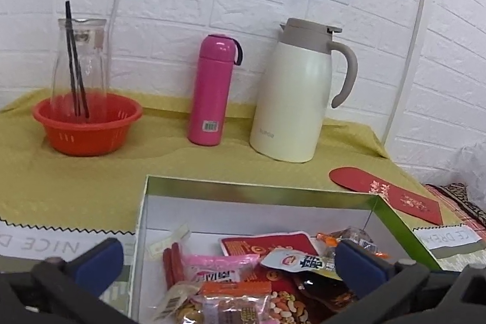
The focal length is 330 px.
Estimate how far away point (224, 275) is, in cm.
25.8
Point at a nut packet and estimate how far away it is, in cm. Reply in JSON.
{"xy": [288, 311], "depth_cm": 24.9}
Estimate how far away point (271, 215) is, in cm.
36.0
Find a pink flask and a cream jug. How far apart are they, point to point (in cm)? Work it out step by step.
Pink flask: at (211, 91), depth ≈ 56.4 cm
Cream jug: at (296, 95), depth ≈ 55.9 cm
Difference in the image plane ≈ 15.0 cm
Depth difference = 56.4 - 55.9 = 0.5 cm
Total distance = sqrt(difference in the image plane^2 + depth difference^2) = sqrt(15.0^2 + 0.5^2) = 15.0 cm
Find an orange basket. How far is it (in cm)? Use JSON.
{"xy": [87, 126], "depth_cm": 42.7}
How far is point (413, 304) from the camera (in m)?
0.076
